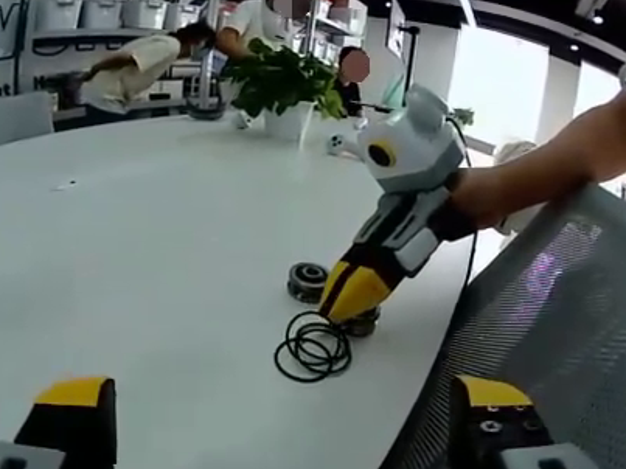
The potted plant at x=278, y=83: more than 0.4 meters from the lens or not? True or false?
True
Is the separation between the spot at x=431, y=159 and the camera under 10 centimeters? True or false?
False
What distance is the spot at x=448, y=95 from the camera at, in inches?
Around 192.5 inches
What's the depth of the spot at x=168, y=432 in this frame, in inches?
Around 6.1 inches
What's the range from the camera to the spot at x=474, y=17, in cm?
Around 395.7 centimeters
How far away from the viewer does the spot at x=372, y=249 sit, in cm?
Around 26.3 centimeters
